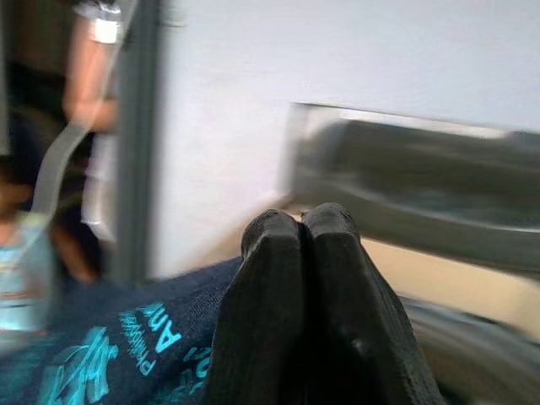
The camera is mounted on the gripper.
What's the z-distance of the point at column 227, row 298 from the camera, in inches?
2.5 inches

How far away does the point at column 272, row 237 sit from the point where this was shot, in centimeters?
7.1 centimeters

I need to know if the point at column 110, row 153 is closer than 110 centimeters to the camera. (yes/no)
yes

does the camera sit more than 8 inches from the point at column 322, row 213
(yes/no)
no

